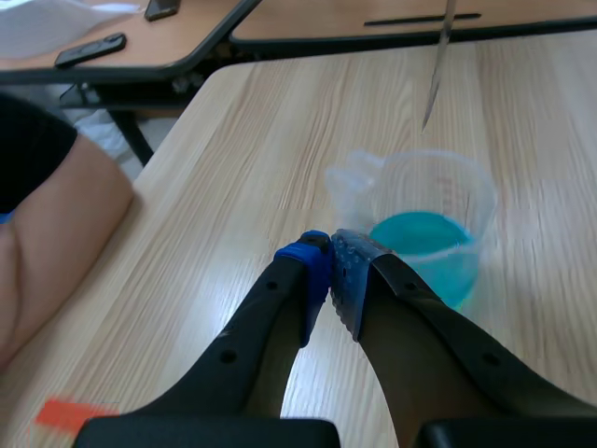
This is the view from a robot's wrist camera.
### Would you say the spot at x=583, y=173 or the spot at x=395, y=402 is farther from the camera? Answer in a sentence.
The spot at x=583, y=173, it's more distant.

### the depth at the spot at x=374, y=280? Tell me briefly.
About 8.7 cm from the camera.

### Compare the spot at x=527, y=357 with the spot at x=320, y=229: which one is closer to the camera? Answer in a sentence.
The spot at x=527, y=357 is the nearer one.

### From this vantage point, how far off is the spot at x=134, y=395? Tell me briefly.
28.1 cm, roughly.

### camera to the spot at x=550, y=291 distance pls
Answer in a sentence.
That's 26.4 cm.

### How far is the spot at x=374, y=280 from the spot at x=527, y=357? Tell me briefly.
Best guess: 21.4 cm.

### What is the Euclidean distance between the spot at x=134, y=395 and the spot at x=583, y=173? Tell me briefly.
Best guess: 42.4 cm.

